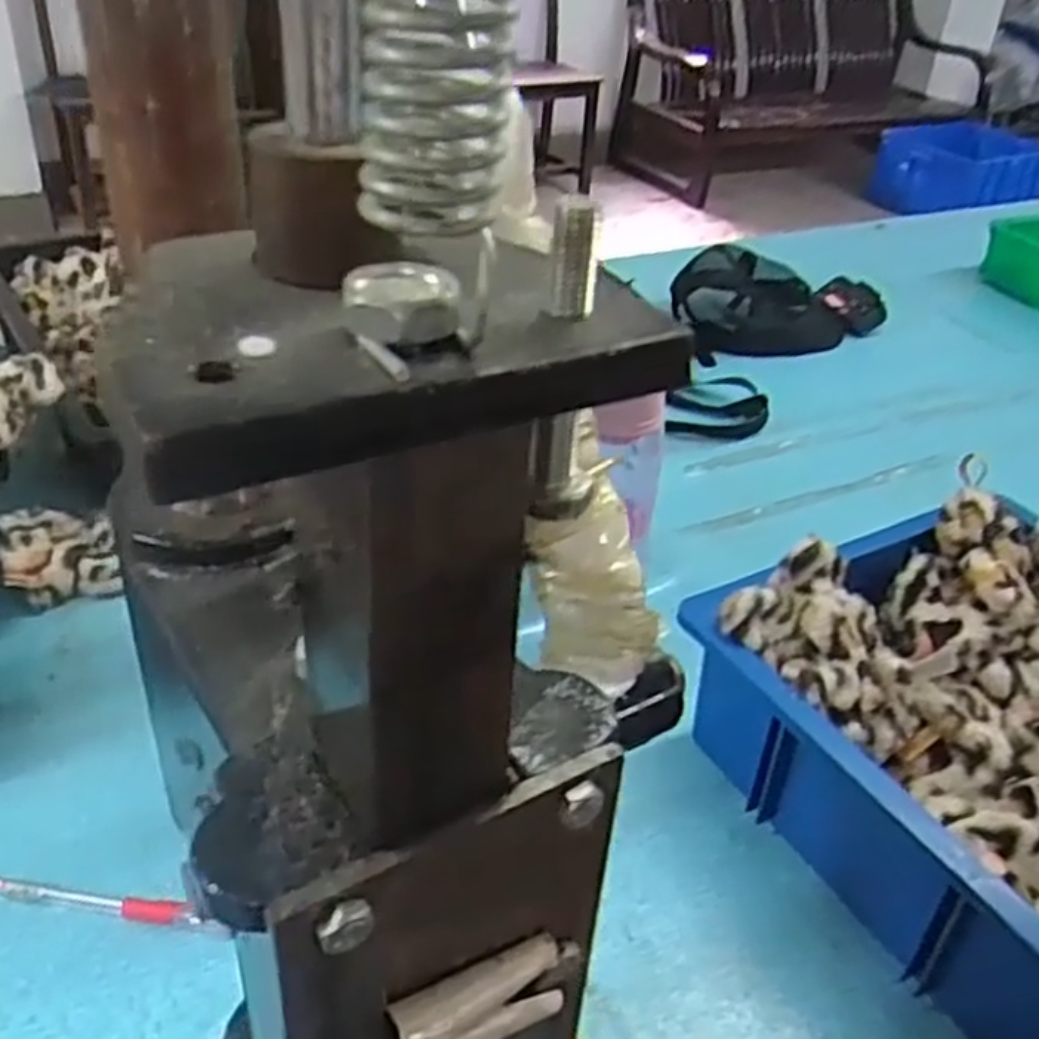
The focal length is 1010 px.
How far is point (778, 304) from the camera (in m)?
1.285
